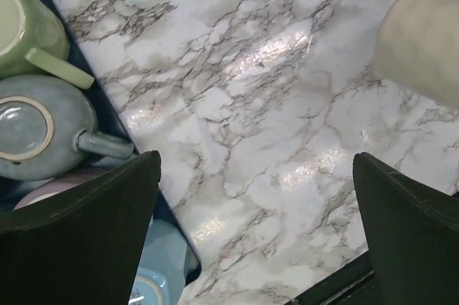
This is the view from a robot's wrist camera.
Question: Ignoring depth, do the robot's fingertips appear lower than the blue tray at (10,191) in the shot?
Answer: No

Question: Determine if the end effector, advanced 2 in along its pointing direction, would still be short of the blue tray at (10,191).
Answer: Yes

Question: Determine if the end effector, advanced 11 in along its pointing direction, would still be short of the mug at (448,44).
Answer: No

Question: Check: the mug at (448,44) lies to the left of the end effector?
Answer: No

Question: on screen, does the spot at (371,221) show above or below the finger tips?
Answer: Below

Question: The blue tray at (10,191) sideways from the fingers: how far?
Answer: Left: 262 mm

